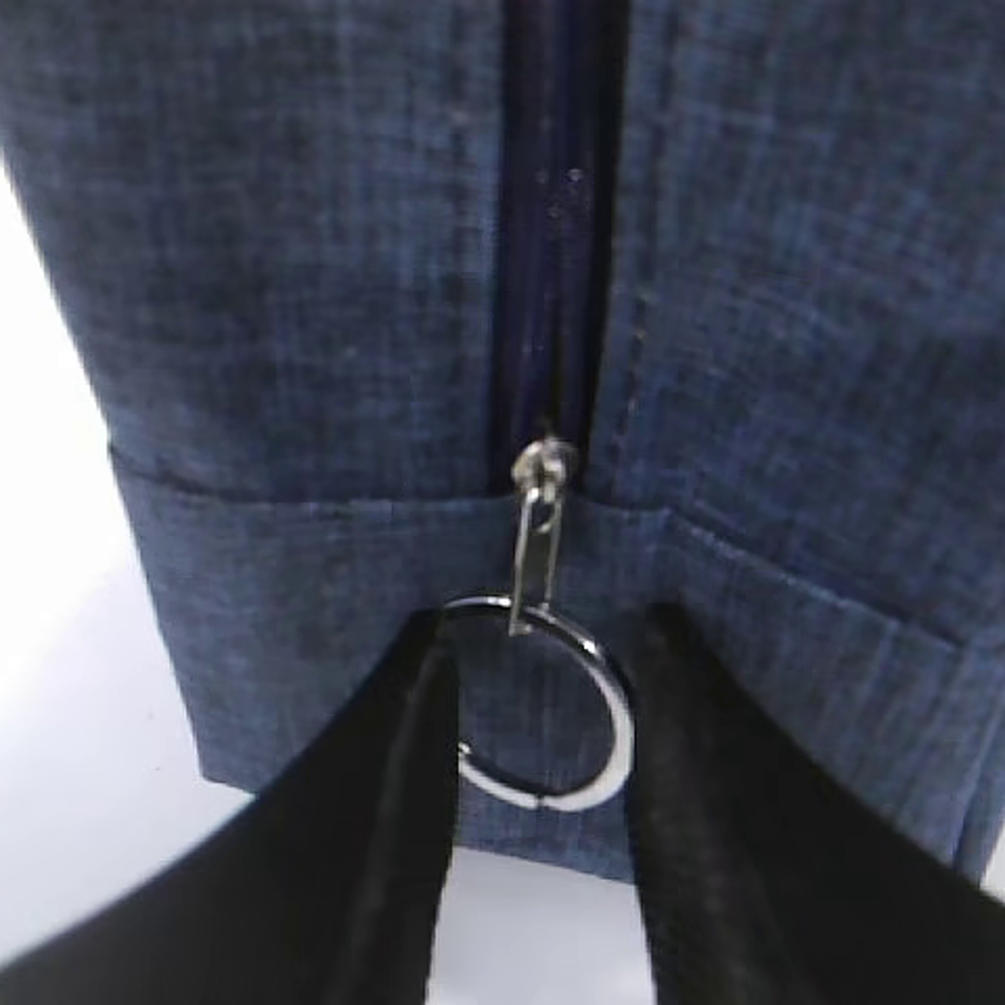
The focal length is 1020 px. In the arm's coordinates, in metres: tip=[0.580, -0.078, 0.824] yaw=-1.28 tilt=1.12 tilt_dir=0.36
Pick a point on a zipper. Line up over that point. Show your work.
Zipper: pixel (560, 68)
Where the gripper would land: (539, 680)
Gap right in the image ≈ 0.010 m
Gap up in the image ≈ 0.017 m
Image right, in the arm's axes = (cos(yaw), sin(yaw)) = (cos(-1.28), sin(-1.28)) = (0.287, -0.958)
Image up, in the arm's axes = (-sin(yaw), cos(yaw)) = (0.958, 0.287)
Move = gap right * image right + gap up * image up = 0.010 * (0.287, -0.958) + 0.017 * (0.958, 0.287) = (0.019, -0.005) m
Goal = tip + move = (0.580, -0.078) + (0.019, -0.005) = (0.599, -0.083) m
Length of the move = sqrt(0.019^2 + (-0.005)^2) = 0.01965 m
Lined up before moving (within 0.02 m)? 0.01965 < 0.02, so yes
